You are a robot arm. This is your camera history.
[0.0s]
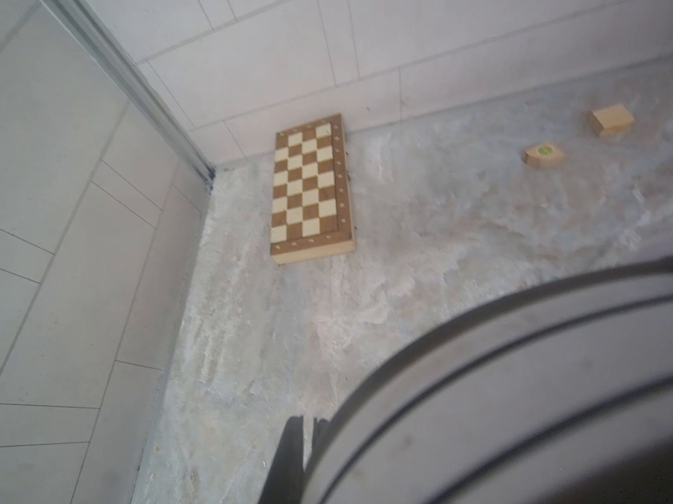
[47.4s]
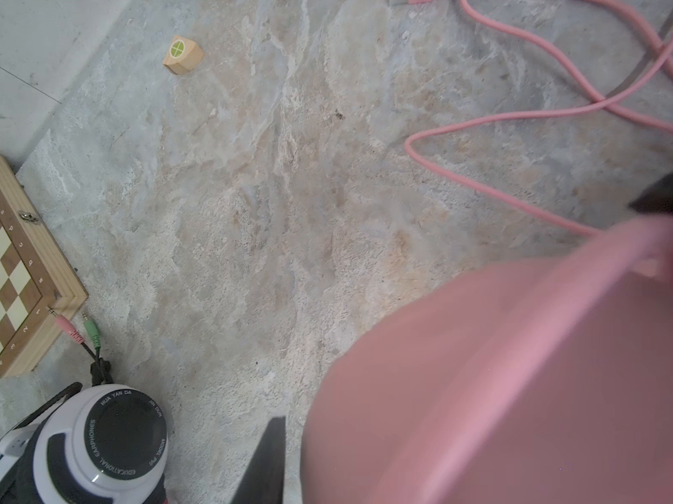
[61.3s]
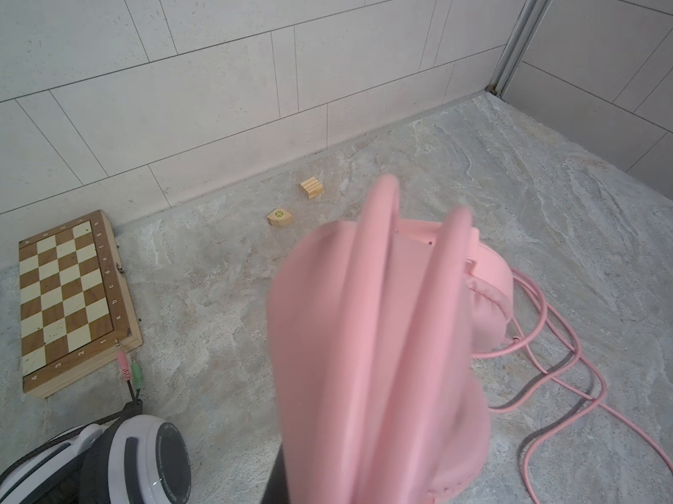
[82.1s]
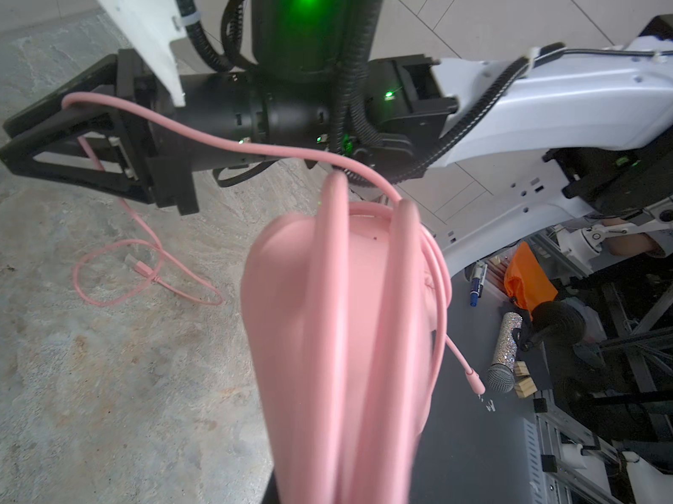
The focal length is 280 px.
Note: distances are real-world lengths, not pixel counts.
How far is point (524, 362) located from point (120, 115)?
approximately 89.5 cm
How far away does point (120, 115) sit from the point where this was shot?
approximately 14.3 cm
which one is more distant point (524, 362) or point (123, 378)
point (524, 362)
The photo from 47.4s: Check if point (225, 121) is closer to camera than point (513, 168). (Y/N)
N
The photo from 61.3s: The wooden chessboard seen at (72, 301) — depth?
approximately 33.2 cm
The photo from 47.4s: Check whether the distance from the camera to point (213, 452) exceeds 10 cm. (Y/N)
Y
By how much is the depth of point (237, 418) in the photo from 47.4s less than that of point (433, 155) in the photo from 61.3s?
34.6 cm
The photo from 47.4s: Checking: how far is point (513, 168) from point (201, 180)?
approximately 26.7 cm
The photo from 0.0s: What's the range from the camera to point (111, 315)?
approximately 37.3 cm
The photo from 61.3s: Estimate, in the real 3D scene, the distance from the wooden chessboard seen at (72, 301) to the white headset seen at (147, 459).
approximately 25.3 cm
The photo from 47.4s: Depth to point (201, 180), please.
approximately 27.3 cm
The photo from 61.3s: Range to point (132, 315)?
approximately 34.7 cm
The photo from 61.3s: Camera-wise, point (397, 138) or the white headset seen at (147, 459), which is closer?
the white headset seen at (147, 459)
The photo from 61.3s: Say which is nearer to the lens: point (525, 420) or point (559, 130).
point (525, 420)
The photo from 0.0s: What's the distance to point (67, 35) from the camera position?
approximately 35.8 cm
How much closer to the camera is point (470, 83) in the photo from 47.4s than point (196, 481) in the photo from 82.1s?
6.1 cm
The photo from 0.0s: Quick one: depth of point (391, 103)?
approximately 50.3 cm
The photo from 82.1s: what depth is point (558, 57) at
approximately 23.3 cm
